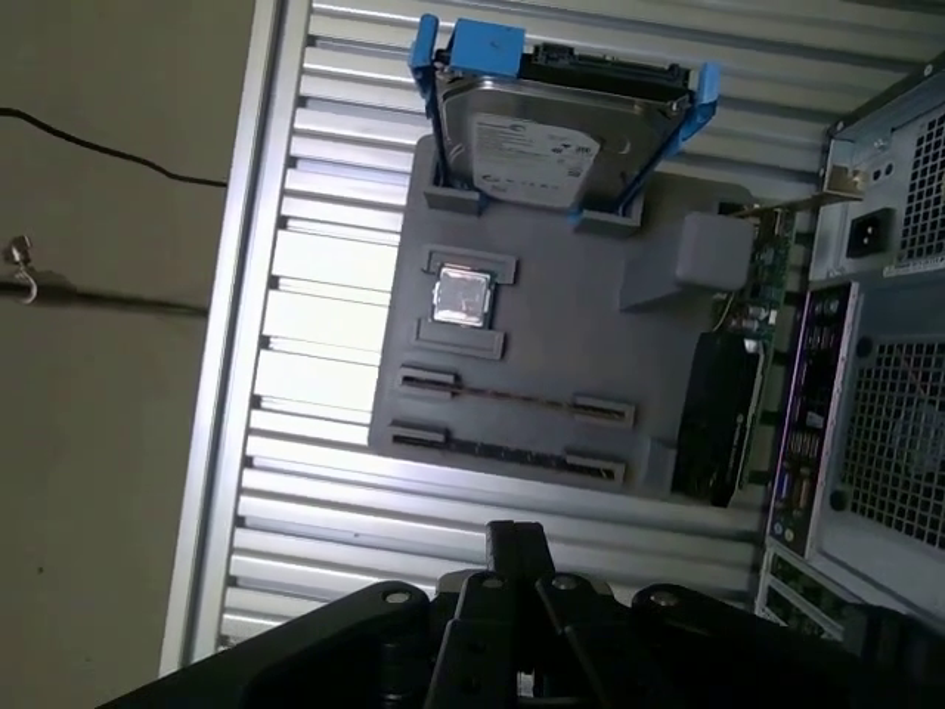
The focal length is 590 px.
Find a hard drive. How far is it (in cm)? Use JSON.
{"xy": [550, 126], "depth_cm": 24.9}
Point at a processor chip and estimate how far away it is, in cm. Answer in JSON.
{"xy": [464, 288], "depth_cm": 35.7}
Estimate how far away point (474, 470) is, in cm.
37.4
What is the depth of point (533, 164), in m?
0.293
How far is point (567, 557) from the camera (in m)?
0.376
